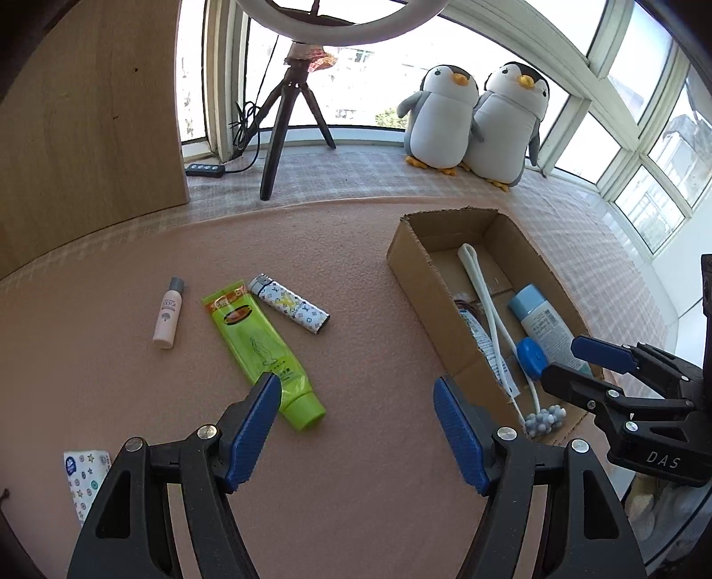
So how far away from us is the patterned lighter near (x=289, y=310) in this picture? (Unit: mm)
The camera is 262mm from the patterned lighter near (x=289, y=310).

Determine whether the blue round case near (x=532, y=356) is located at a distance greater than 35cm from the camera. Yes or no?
no

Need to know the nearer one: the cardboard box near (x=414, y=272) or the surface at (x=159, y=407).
The closer one is the surface at (x=159, y=407).

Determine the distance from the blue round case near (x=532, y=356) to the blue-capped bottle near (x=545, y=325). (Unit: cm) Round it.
Close to 5cm.

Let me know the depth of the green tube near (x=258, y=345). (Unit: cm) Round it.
The depth is 23cm.

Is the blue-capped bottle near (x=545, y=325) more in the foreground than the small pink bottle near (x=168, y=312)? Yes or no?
no

